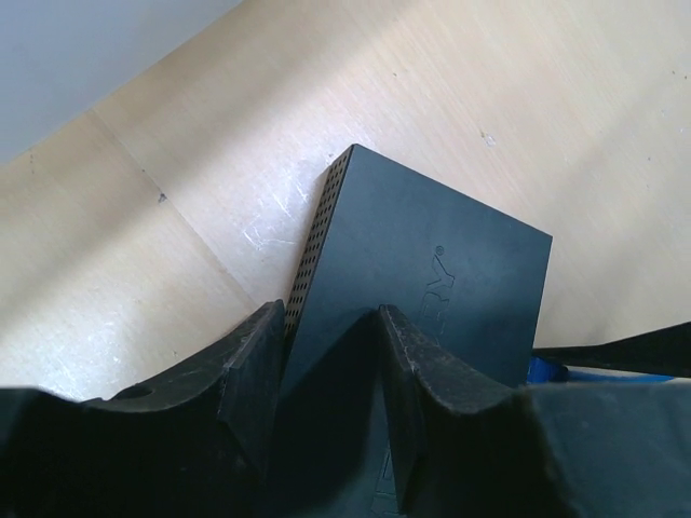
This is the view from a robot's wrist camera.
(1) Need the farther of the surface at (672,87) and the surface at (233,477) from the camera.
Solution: The surface at (672,87)
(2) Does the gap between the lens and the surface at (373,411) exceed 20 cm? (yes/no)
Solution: No
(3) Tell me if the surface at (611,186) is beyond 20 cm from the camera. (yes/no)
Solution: Yes
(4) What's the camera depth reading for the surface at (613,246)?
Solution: Approx. 23.4 cm
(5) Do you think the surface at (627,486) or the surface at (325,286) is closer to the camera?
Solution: The surface at (627,486)
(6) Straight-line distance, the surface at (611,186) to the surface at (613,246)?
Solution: Approx. 3.5 cm
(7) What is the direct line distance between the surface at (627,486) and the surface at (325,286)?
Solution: Approx. 11.3 cm
